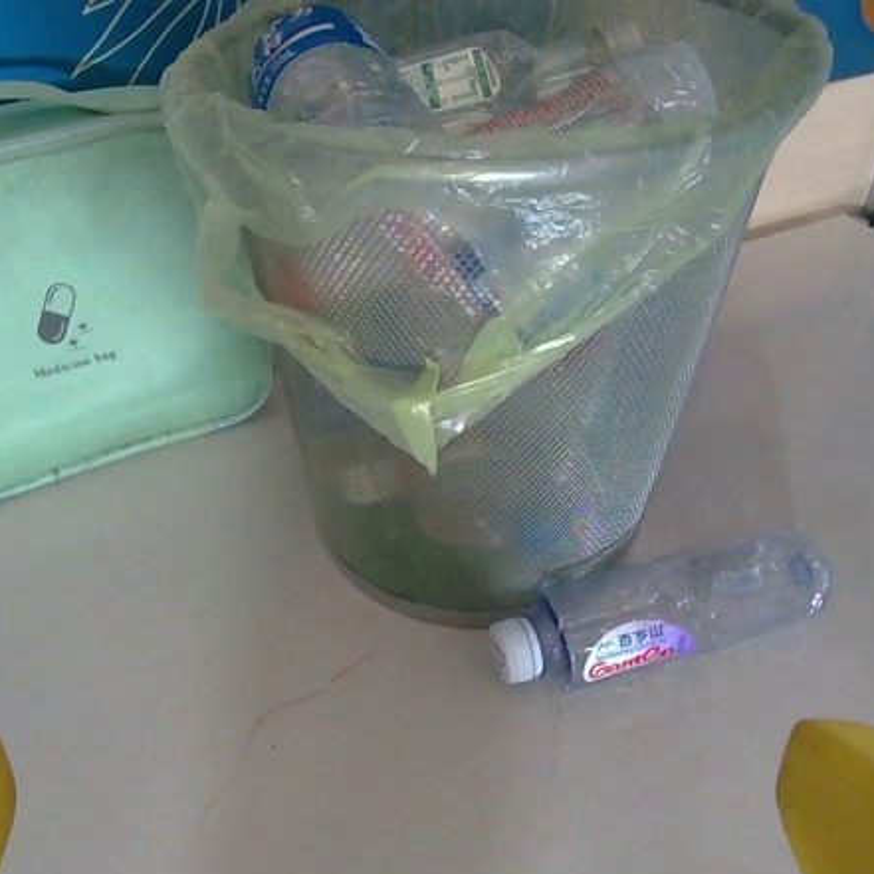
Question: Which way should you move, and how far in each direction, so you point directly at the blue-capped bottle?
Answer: left 3 centimeters, up 9 centimeters

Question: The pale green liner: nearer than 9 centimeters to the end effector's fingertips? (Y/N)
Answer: N

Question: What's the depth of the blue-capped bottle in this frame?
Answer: around 31 centimeters

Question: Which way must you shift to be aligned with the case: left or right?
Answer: left

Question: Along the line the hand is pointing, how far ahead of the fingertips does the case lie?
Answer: around 39 centimeters

